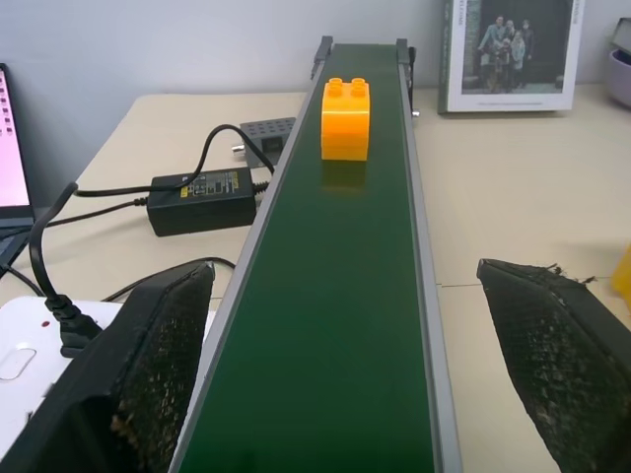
> Can you measure the point at <509, 331> to the conveyor at <334, 296>? (Unit: m) A rough figure will do. Answer in a sentence.
The point at <509, 331> and the conveyor at <334, 296> sit about 0.11 m from each other.
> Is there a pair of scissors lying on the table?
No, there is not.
> In this picture, how far from the camera is the conveyor at <334, 296>? (Unit: m) A rough figure will do. Answer in a sentence.
The conveyor at <334, 296> appears at a camera distance of 0.19 m.
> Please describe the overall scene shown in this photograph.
A conveyor with a dark green belt extends away from the camera across a light-coloured table, carrying an orange toy block towards its far end. Two dark gripper fingers frame the view, and a black power adapter with cables lies to the left of the conveyor. In the background, an object bearing a picture of a group of people stands near a pale wall.
> Give me the range from the camera to the point at <509, 331>. (Unit: m) A rough figure will do. Answer in a sentence.
The point at <509, 331> lies at roughly 0.09 m from the camera.
